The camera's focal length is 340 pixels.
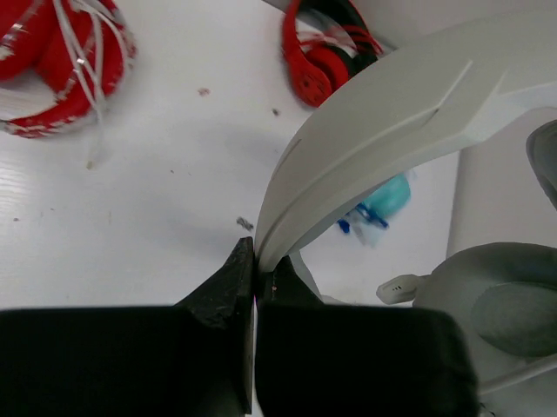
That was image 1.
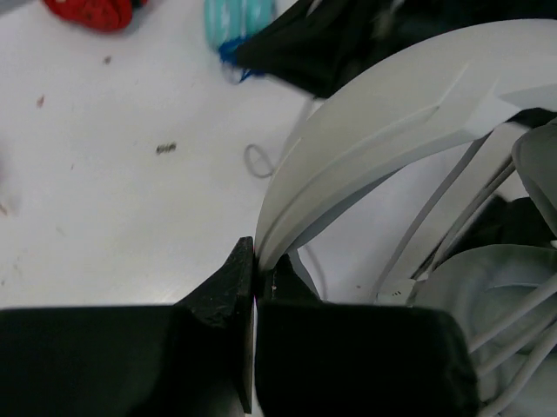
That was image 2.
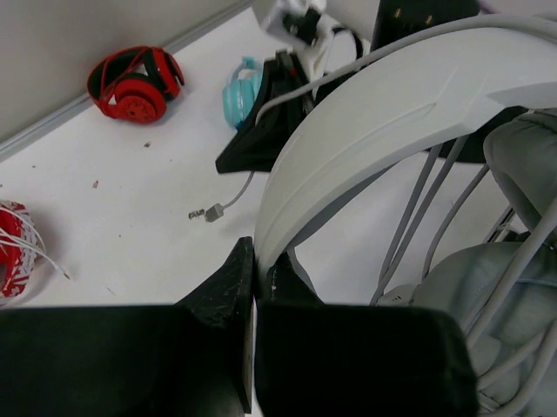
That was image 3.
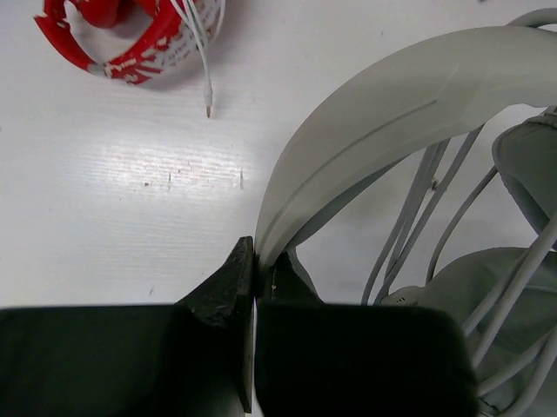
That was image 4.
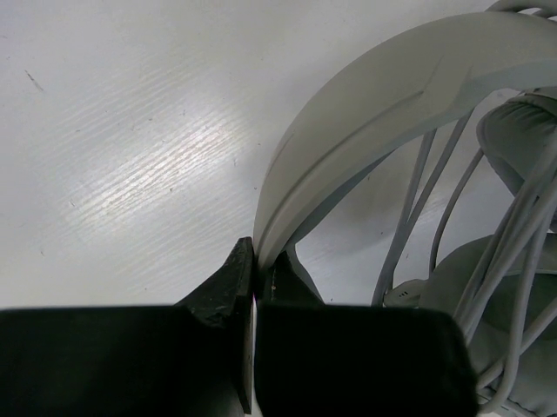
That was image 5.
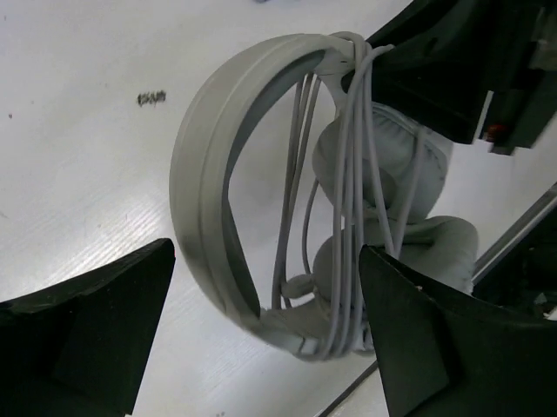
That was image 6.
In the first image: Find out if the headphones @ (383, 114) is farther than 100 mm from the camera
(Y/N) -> N.
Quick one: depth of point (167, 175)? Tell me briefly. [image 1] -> 413 mm or so.
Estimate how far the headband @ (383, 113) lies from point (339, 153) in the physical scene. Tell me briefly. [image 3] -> About 15 mm apart.
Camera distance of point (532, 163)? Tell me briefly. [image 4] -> Approximately 134 mm.
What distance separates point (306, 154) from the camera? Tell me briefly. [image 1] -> 101 mm from the camera.
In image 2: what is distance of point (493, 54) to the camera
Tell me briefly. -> It's roughly 81 mm from the lens.
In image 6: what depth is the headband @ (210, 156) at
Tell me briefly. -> Close to 138 mm.
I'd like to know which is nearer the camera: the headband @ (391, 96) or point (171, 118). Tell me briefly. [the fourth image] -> The headband @ (391, 96) sits closer.
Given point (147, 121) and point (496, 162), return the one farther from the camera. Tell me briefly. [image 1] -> Point (496, 162) lies farther out.
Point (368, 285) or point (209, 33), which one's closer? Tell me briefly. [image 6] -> Looks like point (368, 285).
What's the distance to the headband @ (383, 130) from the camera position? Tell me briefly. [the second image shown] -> Somewhere near 84 mm.
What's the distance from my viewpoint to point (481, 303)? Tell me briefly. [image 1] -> It's 172 mm away.
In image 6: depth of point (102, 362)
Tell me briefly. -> The depth is 92 mm.
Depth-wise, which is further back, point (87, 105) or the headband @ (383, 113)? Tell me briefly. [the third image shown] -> My answer is point (87, 105).
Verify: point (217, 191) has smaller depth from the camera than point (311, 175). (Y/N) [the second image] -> N.
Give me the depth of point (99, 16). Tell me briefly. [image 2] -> Close to 472 mm.
